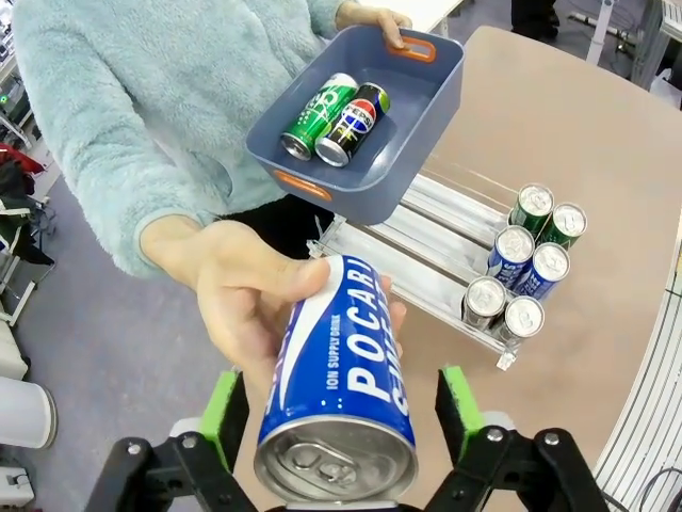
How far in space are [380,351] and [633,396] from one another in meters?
0.740

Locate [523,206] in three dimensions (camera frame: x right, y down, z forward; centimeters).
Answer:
(24.3, -7.1, 47.6)

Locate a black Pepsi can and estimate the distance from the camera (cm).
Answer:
(354, 124), 46.0 cm

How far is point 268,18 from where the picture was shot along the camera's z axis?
0.481 metres

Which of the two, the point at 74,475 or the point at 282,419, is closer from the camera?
the point at 282,419

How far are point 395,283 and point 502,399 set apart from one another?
251 millimetres

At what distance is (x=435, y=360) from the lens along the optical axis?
0.564m

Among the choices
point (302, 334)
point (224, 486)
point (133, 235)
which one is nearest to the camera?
point (224, 486)

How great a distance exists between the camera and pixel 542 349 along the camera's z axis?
1.744 feet

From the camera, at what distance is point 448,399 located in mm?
127

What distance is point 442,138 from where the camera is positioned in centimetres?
70.8

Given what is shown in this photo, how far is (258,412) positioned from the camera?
587mm

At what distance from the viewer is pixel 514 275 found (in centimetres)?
49.4

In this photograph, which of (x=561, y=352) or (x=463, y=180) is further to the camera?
(x=463, y=180)

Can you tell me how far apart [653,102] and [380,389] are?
997 mm

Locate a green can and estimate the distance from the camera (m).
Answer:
[321,113], 0.474 m

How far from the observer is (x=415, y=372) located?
0.563 meters

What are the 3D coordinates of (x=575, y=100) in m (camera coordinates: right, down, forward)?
(0.511, -0.348, 0.685)

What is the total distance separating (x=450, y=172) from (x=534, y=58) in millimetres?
421
